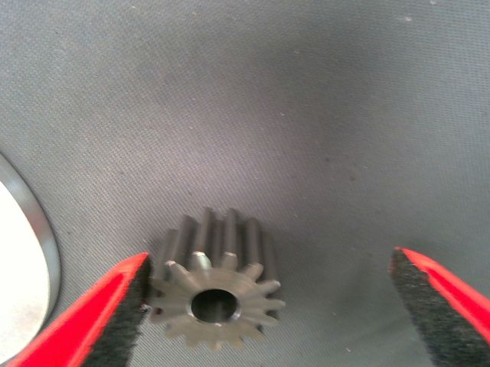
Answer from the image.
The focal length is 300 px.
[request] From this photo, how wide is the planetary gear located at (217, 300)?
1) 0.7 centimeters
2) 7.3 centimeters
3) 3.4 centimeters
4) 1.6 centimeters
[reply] 3)
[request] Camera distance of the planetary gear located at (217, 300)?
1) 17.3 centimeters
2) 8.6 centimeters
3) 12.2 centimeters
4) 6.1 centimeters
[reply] 2)
